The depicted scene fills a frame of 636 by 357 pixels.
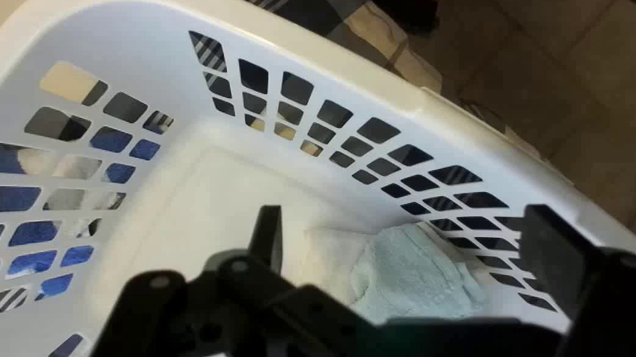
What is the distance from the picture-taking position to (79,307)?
0.508m

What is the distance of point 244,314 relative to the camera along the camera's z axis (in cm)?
10.7

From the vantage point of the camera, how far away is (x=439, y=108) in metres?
0.276

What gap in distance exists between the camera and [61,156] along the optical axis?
0.360 metres

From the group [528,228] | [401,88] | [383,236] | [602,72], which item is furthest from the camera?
[602,72]

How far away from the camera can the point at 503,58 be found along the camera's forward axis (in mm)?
1207

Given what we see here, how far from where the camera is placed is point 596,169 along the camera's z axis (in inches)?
48.48

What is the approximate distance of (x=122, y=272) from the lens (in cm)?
52.1

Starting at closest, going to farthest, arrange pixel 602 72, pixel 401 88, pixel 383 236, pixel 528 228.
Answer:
pixel 528 228
pixel 401 88
pixel 383 236
pixel 602 72

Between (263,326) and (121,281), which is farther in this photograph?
(121,281)

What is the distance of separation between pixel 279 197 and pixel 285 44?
0.882 ft

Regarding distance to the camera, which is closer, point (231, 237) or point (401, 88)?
point (401, 88)

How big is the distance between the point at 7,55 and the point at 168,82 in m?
0.142

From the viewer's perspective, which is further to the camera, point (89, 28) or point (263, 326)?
point (89, 28)

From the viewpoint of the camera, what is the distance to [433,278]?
45.9 centimetres

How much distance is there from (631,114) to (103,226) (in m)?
1.328

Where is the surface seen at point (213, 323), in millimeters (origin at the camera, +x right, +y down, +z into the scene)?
(-26, 37, 114)

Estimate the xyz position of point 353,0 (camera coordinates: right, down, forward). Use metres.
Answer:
(0.046, -0.233, 0.576)

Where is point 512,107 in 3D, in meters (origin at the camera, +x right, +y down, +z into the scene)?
(0.532, -0.195, 1.219)

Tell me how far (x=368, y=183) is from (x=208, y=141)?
0.190 m

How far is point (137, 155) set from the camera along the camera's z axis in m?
0.464

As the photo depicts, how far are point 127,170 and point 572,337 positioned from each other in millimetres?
459

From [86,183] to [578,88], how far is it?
1.246 m
